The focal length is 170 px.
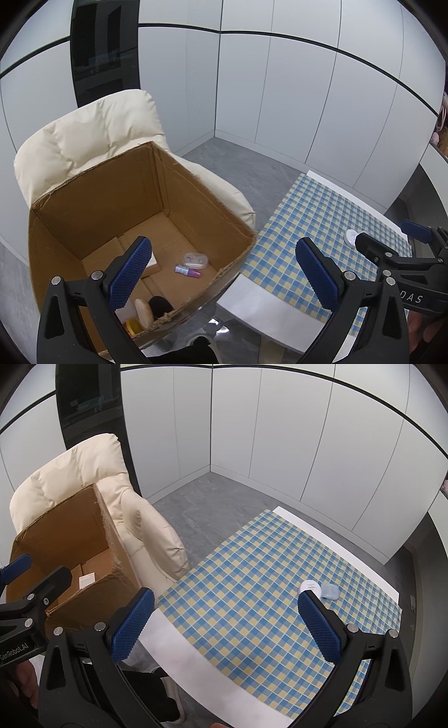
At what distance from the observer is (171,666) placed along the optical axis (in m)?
0.240

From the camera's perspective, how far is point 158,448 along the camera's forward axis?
3.301 feet

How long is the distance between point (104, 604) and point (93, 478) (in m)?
0.476

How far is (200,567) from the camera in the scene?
383mm

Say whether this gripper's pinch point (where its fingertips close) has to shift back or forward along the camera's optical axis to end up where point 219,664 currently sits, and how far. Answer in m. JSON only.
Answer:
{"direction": "forward", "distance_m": 0.120}

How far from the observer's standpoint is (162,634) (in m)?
0.280

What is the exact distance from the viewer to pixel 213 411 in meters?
1.124

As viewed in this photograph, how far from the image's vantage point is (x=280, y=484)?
123.0 cm

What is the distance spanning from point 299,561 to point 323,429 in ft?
2.978

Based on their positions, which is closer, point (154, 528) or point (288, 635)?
point (288, 635)

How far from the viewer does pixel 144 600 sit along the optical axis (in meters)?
0.091

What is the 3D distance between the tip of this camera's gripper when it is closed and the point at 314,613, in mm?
69

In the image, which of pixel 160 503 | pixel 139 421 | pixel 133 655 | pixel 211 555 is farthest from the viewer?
pixel 160 503

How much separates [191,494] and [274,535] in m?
1.024

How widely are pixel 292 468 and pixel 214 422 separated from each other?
0.753m

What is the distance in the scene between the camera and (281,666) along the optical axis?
245 millimetres

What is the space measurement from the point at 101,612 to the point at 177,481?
1.306 meters

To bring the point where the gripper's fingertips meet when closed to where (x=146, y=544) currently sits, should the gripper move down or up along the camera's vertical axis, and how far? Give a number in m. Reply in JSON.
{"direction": "up", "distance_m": 0.025}

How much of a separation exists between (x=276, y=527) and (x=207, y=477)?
1209 millimetres

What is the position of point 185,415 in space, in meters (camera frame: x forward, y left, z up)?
(0.991, 0.289, 0.910)

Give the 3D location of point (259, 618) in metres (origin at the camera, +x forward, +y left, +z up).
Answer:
(0.313, -0.069, -0.154)

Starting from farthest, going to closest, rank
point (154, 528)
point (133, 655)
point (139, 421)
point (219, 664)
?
point (139, 421)
point (133, 655)
point (154, 528)
point (219, 664)

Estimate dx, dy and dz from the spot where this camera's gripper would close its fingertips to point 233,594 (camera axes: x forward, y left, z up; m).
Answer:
(0.215, -0.016, -0.076)

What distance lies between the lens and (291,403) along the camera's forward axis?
2.497 feet

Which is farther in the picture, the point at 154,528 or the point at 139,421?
the point at 139,421

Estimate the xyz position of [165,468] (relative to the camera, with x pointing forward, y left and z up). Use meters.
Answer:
(1.166, 0.444, 0.540)

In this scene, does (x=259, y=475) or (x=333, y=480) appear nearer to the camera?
(x=333, y=480)
